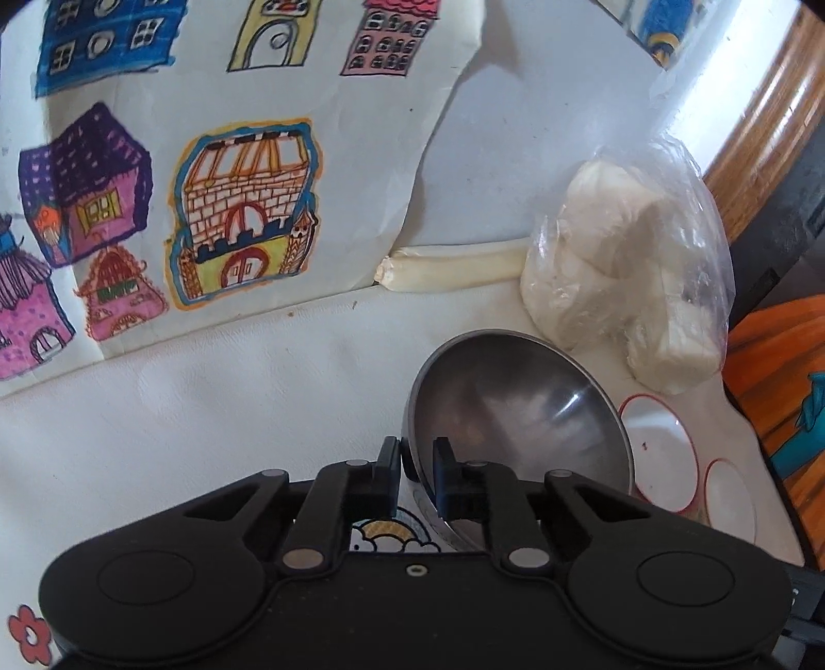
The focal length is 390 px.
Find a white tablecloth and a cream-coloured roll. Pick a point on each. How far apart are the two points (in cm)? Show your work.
White tablecloth: at (207, 407), depth ≈ 17.4 cm
Cream-coloured roll: at (454, 265), depth ≈ 27.1 cm
Difference in the image plane ≈ 16.1 cm
Depth difference = 27.1 - 17.4 = 9.7 cm
Straight-line distance = sqrt(difference in the image plane^2 + depth difference^2) = sqrt(16.1^2 + 9.7^2) = 18.8 cm
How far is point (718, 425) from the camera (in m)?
0.306
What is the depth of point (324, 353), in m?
0.216
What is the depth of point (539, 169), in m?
0.268
